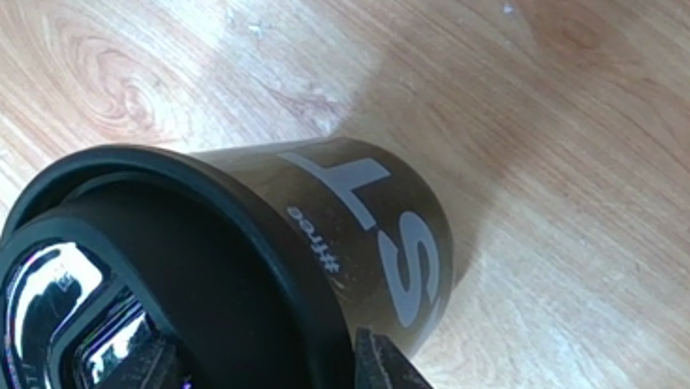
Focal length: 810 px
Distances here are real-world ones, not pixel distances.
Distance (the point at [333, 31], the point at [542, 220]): 0.078 metres
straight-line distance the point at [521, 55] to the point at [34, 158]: 0.182 metres
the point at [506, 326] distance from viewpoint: 0.233 metres
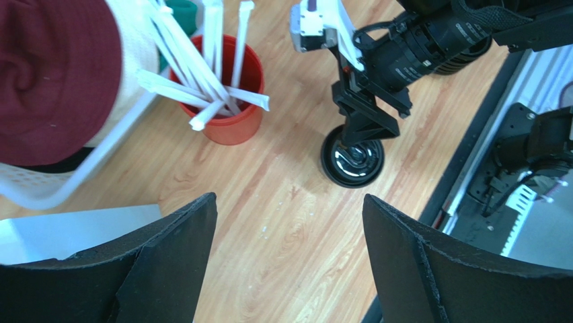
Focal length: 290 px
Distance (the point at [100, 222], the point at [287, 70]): 0.357 metres
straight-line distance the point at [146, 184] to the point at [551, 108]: 0.732 metres
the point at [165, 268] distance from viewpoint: 0.088 metres
